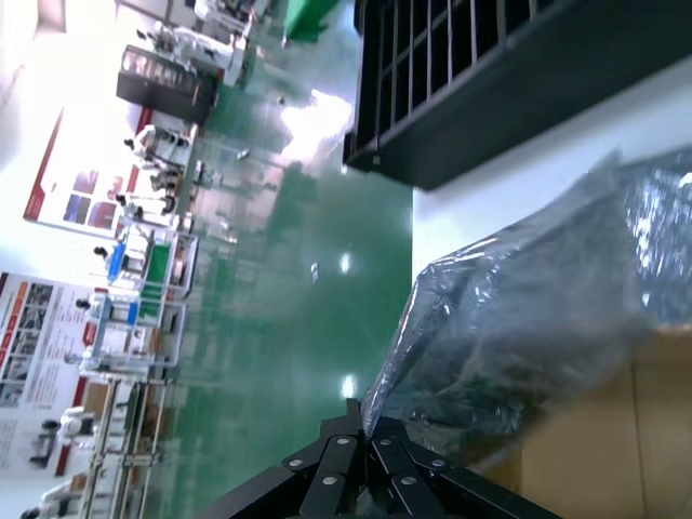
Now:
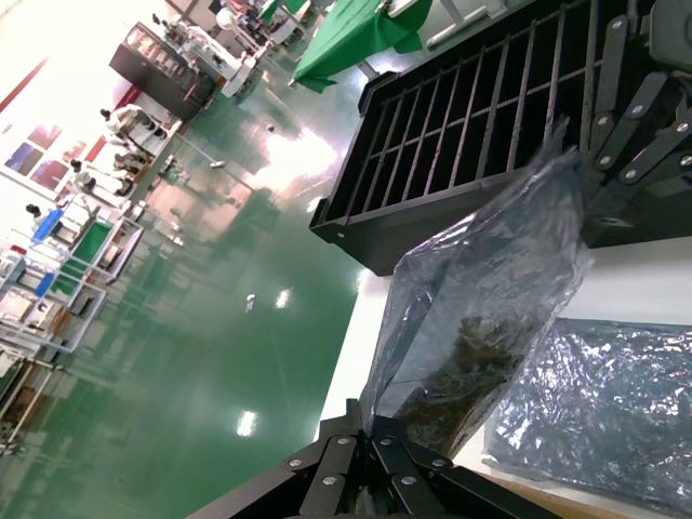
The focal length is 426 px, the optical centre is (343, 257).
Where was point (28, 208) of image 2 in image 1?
[96, 251]
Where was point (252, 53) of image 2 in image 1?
[240, 34]
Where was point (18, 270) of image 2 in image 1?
[107, 308]
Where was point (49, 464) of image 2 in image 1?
[191, 463]
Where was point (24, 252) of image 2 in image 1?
[106, 291]
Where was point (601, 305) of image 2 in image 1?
[683, 131]
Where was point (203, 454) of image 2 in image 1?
[317, 421]
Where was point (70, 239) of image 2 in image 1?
[139, 267]
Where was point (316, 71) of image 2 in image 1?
[305, 19]
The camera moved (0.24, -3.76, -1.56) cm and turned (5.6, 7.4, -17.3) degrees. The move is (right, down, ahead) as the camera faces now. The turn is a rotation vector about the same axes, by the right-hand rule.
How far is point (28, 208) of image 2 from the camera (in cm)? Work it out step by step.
Same point in image 1: (96, 251)
Lens distortion: small
Corrected for the turn = (96, 251) rotated by (-5.6, -7.4, 17.3) degrees = (27, 205)
Parallax in y = 205 - 208 = -3 px, too small to triangulate
Depth by eye ≈ 543.4 cm
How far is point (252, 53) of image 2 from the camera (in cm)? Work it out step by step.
Same point in image 1: (240, 34)
Lens distortion: small
Corrected for the turn = (240, 34) rotated by (-5.6, -7.4, 17.3) degrees = (252, 51)
Parallax in y = 51 - 53 = -2 px, too small to triangulate
Depth by eye ≈ 620.4 cm
